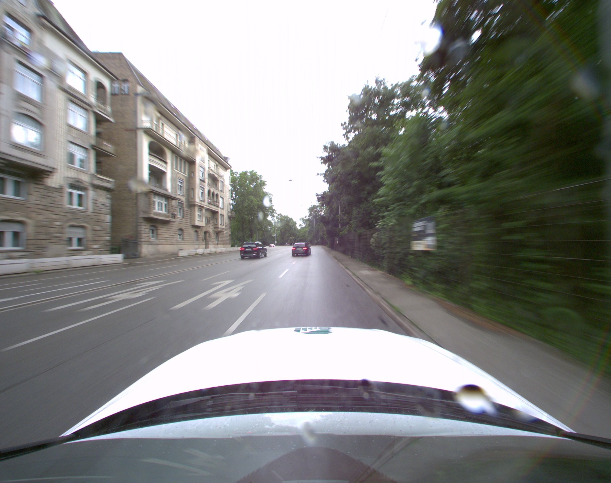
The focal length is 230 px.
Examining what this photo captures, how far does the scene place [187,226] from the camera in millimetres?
34822

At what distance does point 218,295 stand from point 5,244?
19.1m

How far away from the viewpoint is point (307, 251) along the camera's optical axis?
23664 millimetres

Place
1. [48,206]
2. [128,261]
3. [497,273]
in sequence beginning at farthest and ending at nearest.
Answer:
[128,261], [48,206], [497,273]

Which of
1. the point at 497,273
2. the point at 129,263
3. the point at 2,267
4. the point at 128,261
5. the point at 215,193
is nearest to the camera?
the point at 497,273

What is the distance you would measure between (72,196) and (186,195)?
1620 cm

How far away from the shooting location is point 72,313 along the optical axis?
5120mm

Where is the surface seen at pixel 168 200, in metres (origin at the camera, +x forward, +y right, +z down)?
(29.16, -18.06, -4.97)

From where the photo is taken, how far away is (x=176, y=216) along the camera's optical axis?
32.6m

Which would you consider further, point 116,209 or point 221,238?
point 221,238

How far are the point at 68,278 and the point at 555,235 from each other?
17.7 m

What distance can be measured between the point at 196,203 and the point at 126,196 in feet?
33.7

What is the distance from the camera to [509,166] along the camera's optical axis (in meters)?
3.87

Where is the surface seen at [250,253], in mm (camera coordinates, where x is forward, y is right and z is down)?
(20746, -5332, 1171)

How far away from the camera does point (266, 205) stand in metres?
68.7

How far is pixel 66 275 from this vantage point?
12.8m

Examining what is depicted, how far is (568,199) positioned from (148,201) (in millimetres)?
31689

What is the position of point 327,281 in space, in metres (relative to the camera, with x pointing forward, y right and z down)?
(8.56, 0.66, 1.55)

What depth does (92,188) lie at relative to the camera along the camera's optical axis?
2033cm

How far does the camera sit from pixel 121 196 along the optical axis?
85.2ft

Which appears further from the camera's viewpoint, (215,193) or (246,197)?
(246,197)

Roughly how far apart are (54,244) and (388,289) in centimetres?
2408

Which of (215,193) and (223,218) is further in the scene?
(223,218)
